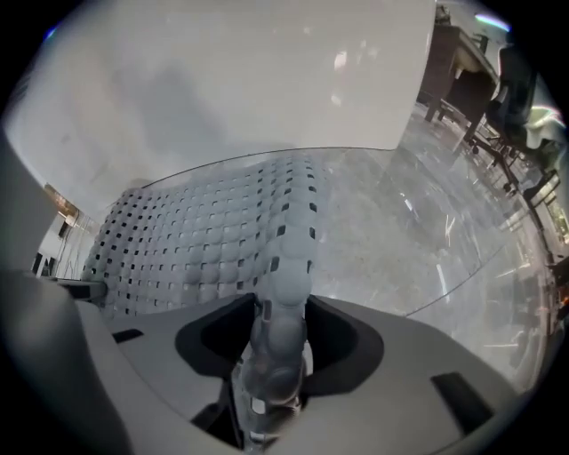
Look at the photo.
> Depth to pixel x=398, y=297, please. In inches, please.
Roughly 5.0 inches from the viewpoint.
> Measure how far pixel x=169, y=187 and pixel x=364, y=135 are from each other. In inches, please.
Around 19.0 inches.
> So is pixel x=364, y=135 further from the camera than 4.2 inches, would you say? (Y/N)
Y.
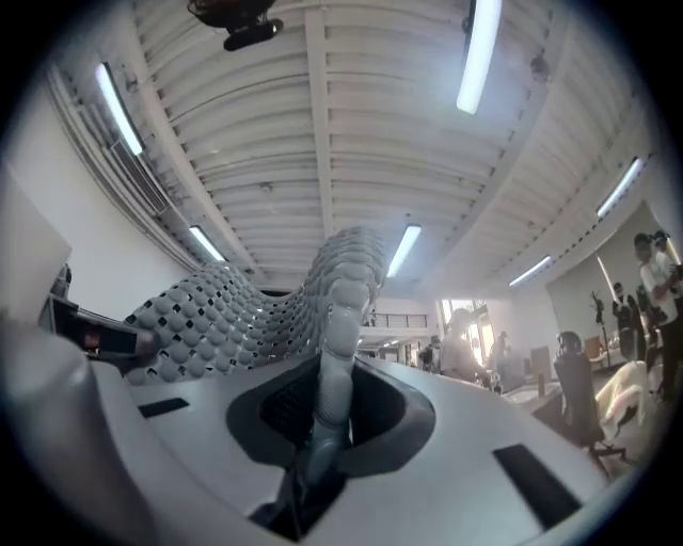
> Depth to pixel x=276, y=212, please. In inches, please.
Roughly 80.8 inches from the viewpoint.
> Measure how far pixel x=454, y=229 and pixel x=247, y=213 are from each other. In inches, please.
Around 119.5 inches.
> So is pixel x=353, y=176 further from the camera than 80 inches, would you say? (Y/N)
N.
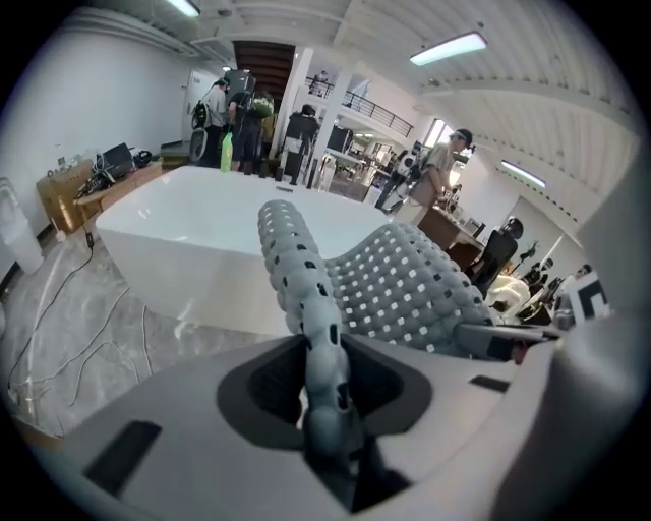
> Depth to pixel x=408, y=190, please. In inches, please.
Roughly 58.1 inches from the viewpoint.
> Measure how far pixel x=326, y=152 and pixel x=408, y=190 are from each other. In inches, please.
Around 81.6 inches.
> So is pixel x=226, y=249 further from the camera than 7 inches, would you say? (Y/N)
Y.
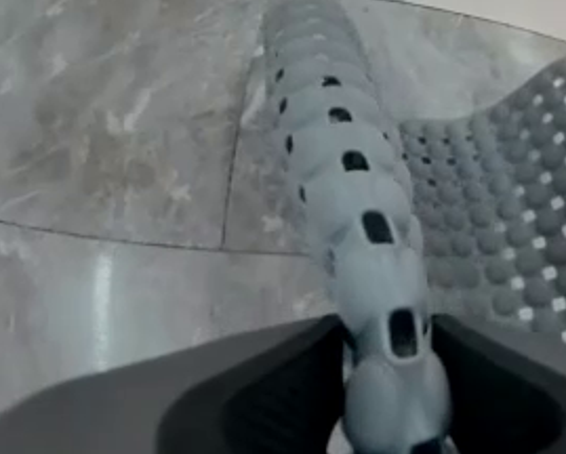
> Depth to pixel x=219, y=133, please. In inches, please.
Roughly 13.1 inches from the viewpoint.
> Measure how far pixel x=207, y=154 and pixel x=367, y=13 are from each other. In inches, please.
Around 10.6 inches.
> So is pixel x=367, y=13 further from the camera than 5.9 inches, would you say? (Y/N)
Y.
